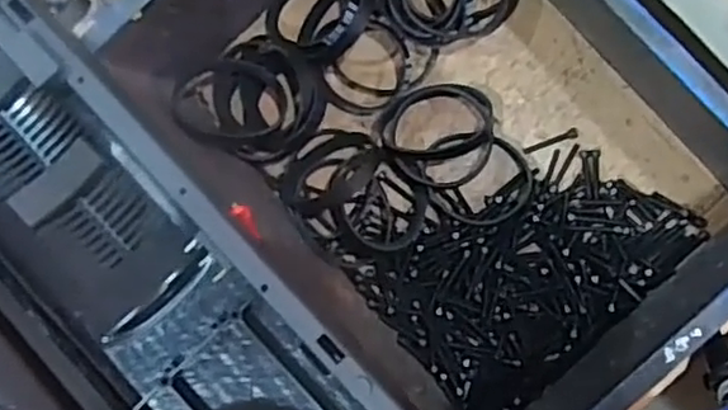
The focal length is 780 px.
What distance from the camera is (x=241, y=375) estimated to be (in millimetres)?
444

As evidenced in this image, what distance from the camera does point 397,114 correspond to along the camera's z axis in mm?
708

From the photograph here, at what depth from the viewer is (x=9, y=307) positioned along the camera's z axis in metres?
0.461

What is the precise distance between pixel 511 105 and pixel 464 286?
0.170 m

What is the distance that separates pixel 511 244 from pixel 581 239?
63 mm

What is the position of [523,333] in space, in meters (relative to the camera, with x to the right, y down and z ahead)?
(0.144, 0.113, 0.695)

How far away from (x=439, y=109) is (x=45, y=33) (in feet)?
1.241

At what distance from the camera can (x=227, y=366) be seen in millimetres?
446

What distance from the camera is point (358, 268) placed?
74.2 cm

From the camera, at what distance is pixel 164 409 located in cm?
44.6

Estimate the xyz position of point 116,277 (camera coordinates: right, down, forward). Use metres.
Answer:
(-0.136, 0.039, 0.467)

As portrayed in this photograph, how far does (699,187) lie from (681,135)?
0.165ft

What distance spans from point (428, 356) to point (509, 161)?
0.621 feet

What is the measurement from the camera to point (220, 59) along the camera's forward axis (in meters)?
0.737

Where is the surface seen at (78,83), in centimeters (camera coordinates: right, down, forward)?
(-14.6, -6.5, 42.6)

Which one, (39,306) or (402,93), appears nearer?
(39,306)

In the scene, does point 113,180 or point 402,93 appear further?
point 402,93

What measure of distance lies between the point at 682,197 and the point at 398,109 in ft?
0.876

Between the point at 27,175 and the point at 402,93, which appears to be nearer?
the point at 27,175

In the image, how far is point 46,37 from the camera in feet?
1.413

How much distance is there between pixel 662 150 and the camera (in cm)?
67.9
